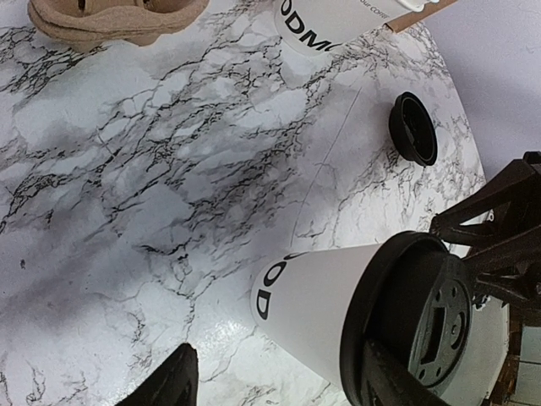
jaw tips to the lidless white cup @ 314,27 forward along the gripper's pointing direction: 17.7 cm
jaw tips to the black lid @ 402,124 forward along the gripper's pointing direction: 22.8 cm
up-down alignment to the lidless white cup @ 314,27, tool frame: up 13.7 cm
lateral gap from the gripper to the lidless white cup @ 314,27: right 3.0 cm
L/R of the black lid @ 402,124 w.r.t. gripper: right
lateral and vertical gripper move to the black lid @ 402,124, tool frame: right 13.5 cm; up 5.3 cm
